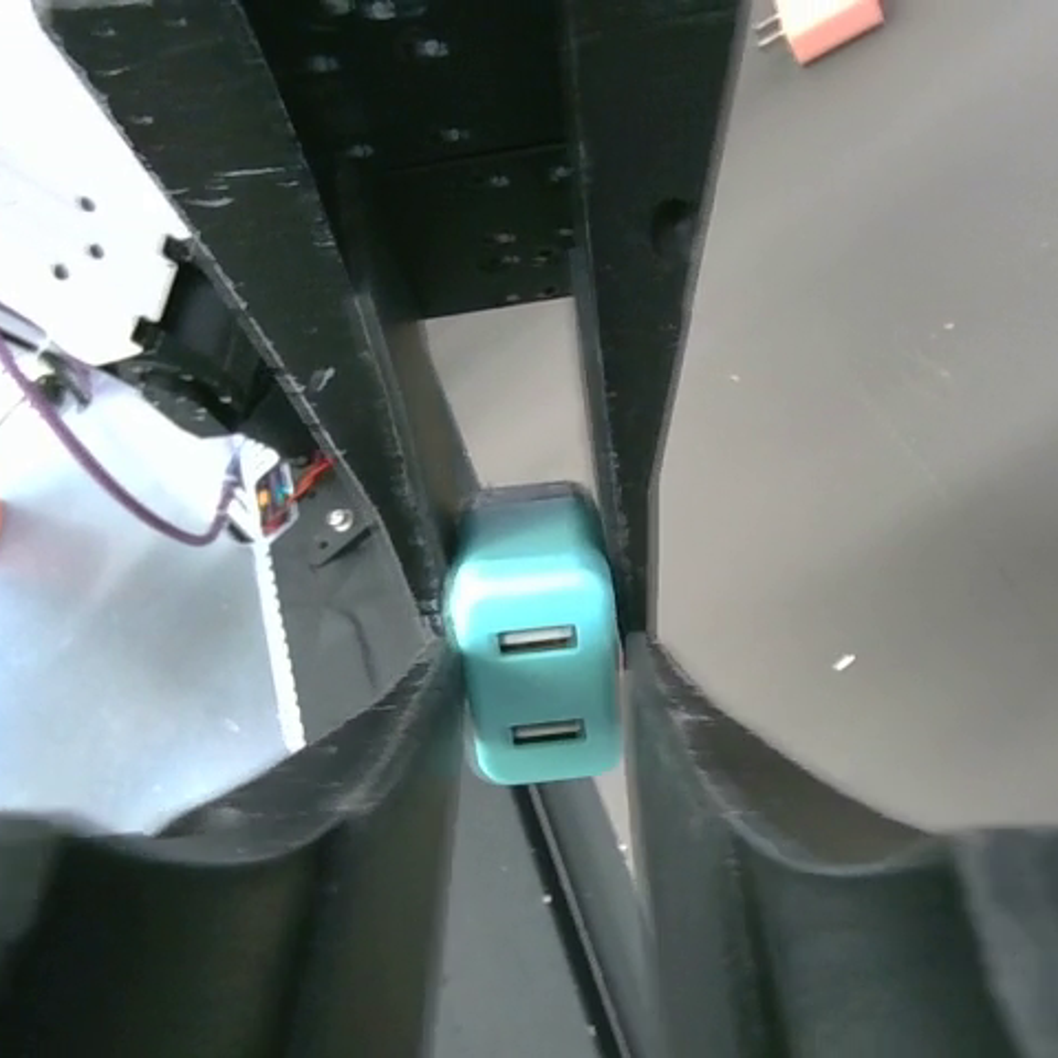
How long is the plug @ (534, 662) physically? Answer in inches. 2.1 inches.
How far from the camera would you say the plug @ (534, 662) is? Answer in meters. 0.138 meters.
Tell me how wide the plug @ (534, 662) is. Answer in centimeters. 2.6 centimeters.
